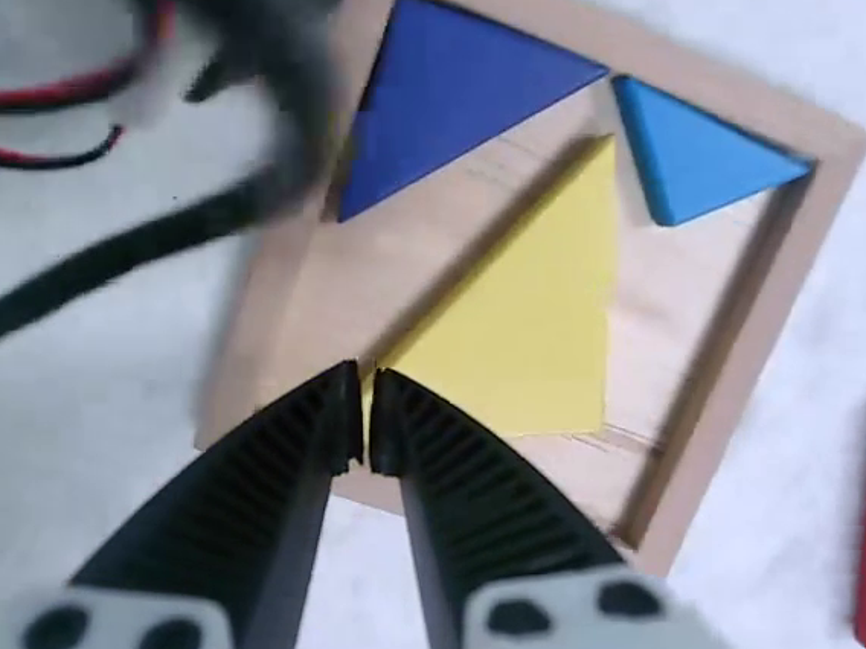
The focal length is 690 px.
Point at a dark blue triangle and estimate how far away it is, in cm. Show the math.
Pixel: (445, 87)
Endpoints: (393, 5), (474, 149)
Size in the image = √((474 − 393)² + (149 − 5)²) = 165 px
True size ≈ 3.8 cm
Distance = focal length × true size ÷ size in the image = 690 × 3.8 ÷ 165 = 15.9 cm
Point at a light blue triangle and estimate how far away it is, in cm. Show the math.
Pixel: (700, 160)
Endpoints: (662, 226), (715, 117)
Size in the image = √((715 − 662)² + (226 − 117)²) = 121 px
True size ≈ 2.8 cm
Distance = focal length × true size ÷ size in the image = 690 × 2.8 ÷ 121 = 16.0 cm
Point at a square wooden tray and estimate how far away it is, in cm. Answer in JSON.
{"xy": [807, 244], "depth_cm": 16.9}
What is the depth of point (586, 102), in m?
0.167
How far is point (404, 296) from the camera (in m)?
0.172
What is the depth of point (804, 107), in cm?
16.4
